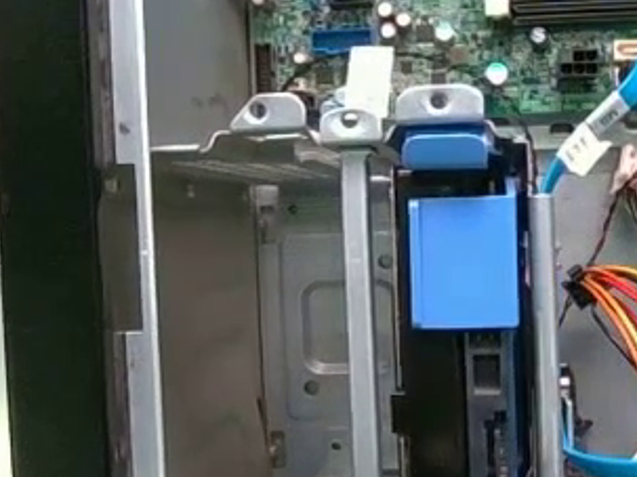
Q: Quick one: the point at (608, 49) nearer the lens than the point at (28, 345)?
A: no
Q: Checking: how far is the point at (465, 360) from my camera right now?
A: 16.7 cm
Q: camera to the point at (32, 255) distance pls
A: 16.3 cm
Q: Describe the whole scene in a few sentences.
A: This is the inside of an open computer case, seen from above. A grey metal frame holds an empty bay next to a bay with bright blue plastic parts. A green circuit board runs along the top, and blue and orange cables are on the right.
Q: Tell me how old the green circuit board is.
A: I can't tell the circuit board's age from this photo.
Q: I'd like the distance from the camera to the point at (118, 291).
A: 16.5 cm
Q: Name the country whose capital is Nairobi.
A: Kenya
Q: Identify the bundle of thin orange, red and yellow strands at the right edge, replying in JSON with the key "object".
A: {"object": "bundle of electrical wires"}
